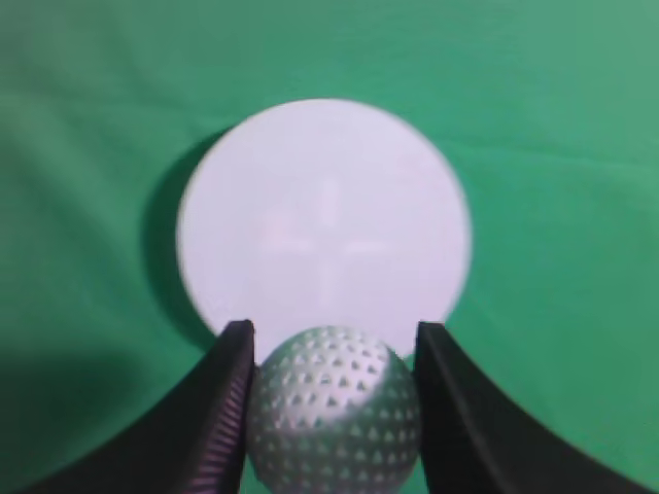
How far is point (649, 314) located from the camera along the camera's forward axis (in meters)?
0.218

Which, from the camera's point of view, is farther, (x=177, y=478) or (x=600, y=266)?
(x=600, y=266)

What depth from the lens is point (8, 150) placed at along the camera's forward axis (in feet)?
0.735

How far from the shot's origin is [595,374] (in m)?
0.222

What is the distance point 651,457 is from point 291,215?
191 mm

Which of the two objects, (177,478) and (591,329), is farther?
(591,329)

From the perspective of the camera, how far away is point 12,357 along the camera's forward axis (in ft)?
0.769

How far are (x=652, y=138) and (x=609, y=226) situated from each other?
0.131ft

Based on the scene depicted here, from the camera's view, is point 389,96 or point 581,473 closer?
point 581,473

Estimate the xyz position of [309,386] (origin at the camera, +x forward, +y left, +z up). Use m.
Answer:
(0.099, 0.004, -0.031)

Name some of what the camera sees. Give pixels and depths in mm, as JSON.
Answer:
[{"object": "white dimpled ball", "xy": [336, 406], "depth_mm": 97}, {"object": "green table cloth", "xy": [556, 155], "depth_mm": 213}, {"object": "round white plate", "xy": [322, 221], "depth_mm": 213}]

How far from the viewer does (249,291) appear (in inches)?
8.52

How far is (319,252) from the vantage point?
8.48 inches

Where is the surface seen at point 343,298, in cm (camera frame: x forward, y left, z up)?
(21.9, -0.6, -3.0)

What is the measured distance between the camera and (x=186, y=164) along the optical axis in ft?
0.726

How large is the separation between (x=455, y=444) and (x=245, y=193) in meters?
0.147

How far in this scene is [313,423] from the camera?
0.314 ft

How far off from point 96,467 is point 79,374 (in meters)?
0.192
